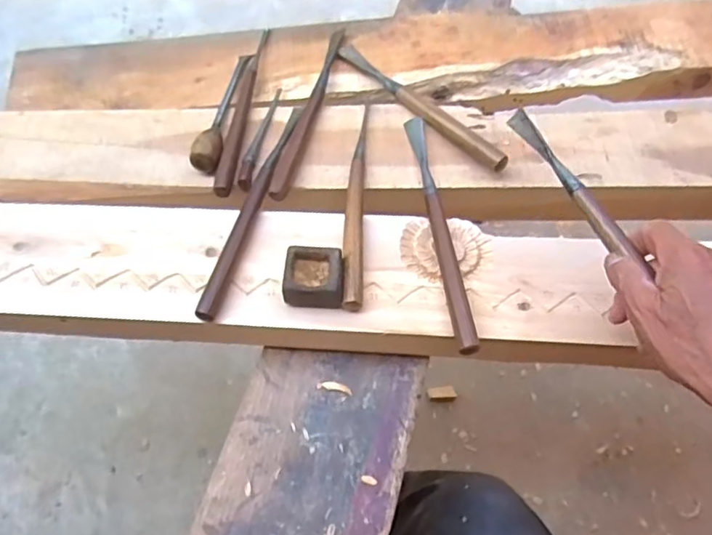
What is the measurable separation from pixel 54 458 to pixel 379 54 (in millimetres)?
867

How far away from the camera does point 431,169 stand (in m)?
0.57

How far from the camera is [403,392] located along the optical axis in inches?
19.91

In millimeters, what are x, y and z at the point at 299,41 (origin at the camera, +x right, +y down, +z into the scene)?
(-66, -263, 669)

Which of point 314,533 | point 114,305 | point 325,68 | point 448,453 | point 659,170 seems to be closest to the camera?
point 314,533

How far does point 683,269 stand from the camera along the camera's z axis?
0.36 meters

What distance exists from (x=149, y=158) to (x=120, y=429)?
625 mm

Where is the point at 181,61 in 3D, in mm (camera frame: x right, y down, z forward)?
(-204, -241, 669)

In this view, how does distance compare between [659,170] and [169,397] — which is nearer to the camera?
[659,170]

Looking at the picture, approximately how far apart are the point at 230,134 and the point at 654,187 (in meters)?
0.42

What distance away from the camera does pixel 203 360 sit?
1.06m

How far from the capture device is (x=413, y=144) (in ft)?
1.89

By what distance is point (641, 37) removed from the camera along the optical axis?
0.67 meters

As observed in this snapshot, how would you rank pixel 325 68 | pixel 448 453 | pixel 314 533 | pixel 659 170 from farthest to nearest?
pixel 448 453, pixel 325 68, pixel 659 170, pixel 314 533

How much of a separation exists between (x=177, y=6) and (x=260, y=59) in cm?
114.3

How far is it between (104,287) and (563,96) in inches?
21.17

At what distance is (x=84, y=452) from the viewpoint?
99.8 centimetres

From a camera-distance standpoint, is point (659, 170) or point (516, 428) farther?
point (516, 428)

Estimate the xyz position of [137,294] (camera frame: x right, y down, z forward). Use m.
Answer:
(-0.190, 0.024, 0.498)

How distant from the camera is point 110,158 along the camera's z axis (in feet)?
1.90

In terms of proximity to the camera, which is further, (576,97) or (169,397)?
(169,397)

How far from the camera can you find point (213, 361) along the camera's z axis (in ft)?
3.47
